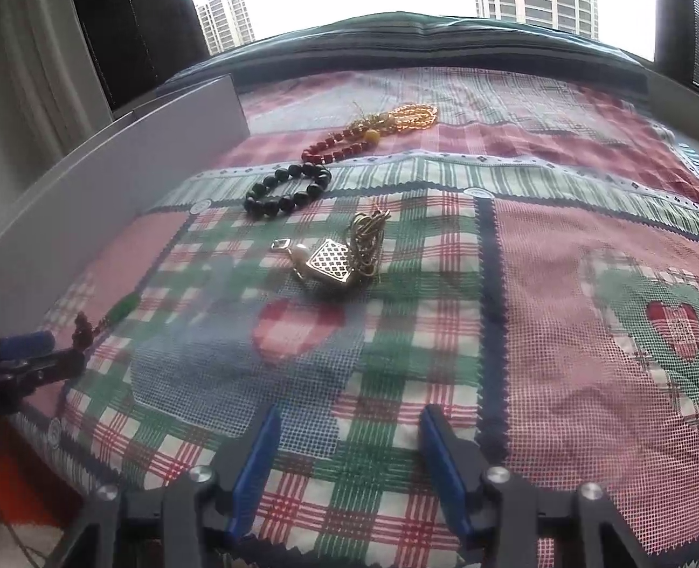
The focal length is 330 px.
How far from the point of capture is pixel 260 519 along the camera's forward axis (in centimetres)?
9.7

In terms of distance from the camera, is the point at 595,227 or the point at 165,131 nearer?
the point at 595,227

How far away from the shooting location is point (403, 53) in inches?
21.40

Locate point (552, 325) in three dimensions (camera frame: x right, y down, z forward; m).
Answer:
(0.097, 0.017, 0.136)

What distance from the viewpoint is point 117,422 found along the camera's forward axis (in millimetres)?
130

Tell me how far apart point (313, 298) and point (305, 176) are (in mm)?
155

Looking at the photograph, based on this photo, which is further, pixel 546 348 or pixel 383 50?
pixel 383 50

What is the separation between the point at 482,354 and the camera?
0.449 ft

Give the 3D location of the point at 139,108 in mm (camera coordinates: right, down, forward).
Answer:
(-387, -342, 465)

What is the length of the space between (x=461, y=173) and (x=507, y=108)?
22.7cm

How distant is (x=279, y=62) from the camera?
60.7 cm

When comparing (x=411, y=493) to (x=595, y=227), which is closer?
(x=411, y=493)

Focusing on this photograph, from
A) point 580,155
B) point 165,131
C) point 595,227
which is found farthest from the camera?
point 165,131

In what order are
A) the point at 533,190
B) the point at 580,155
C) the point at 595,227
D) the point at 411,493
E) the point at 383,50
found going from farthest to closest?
the point at 383,50 > the point at 580,155 > the point at 533,190 > the point at 595,227 > the point at 411,493

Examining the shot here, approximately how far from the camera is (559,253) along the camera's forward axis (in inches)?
6.63

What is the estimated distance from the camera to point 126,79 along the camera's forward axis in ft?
2.590

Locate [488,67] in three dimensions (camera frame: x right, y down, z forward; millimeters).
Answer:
(270, -439, 514)

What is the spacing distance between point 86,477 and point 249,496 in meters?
0.133

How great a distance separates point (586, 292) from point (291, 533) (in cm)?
18.2

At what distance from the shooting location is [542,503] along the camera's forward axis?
0.058 metres

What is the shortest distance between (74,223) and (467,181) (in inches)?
14.50

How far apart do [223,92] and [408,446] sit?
17.10 inches

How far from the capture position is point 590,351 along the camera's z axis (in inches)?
4.84
